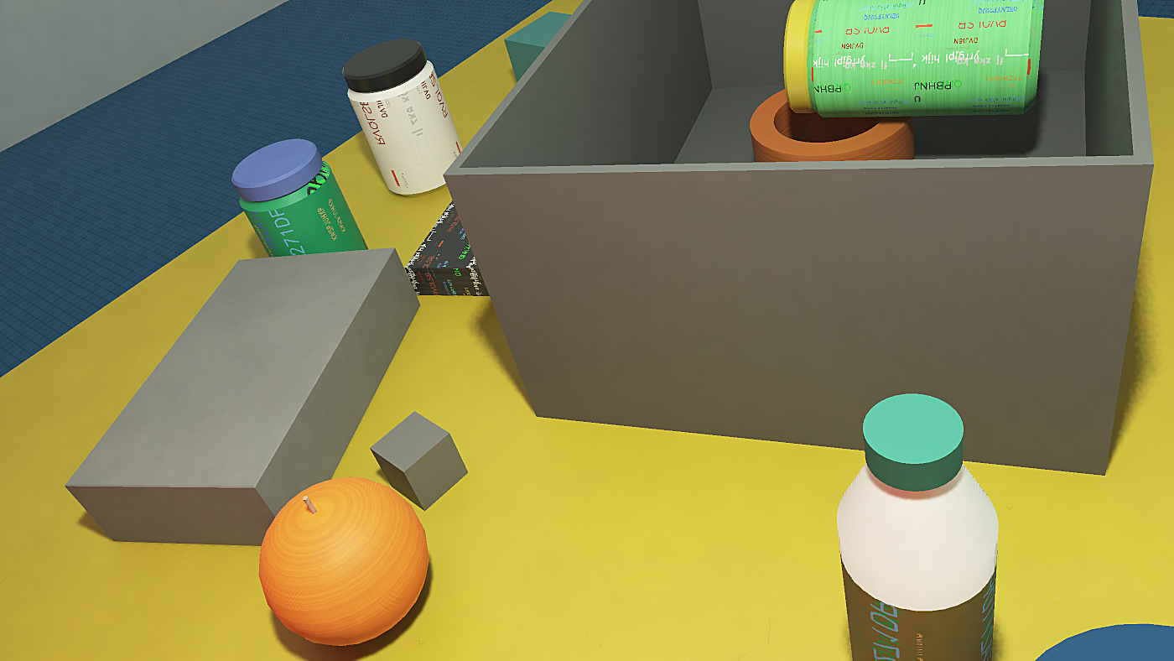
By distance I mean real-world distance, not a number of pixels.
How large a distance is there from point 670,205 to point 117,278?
229.2cm

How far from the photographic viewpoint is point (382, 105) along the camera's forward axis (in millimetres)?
753

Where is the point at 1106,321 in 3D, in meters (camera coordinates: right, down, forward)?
(0.213, -0.004, 0.390)

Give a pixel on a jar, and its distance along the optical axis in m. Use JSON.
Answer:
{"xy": [912, 57], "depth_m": 0.573}

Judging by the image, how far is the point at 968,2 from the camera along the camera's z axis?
562mm

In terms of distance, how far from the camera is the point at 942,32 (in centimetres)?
56.4

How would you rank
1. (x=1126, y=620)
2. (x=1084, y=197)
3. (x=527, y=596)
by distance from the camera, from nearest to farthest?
(x=1084, y=197) → (x=1126, y=620) → (x=527, y=596)

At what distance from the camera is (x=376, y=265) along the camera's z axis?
64.1 cm

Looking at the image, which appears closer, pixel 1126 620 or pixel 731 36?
pixel 1126 620

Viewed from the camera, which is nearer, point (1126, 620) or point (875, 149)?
point (1126, 620)

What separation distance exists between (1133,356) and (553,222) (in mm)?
310

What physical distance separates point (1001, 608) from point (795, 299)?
0.159 meters

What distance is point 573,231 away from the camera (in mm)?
459

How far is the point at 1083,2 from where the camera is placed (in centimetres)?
67.9

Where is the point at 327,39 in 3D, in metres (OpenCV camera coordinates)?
(-0.917, -1.026, 3.361)

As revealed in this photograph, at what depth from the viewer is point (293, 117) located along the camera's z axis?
9.500ft

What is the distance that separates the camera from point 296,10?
12.173 ft

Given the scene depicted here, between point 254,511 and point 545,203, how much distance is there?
9.26 inches
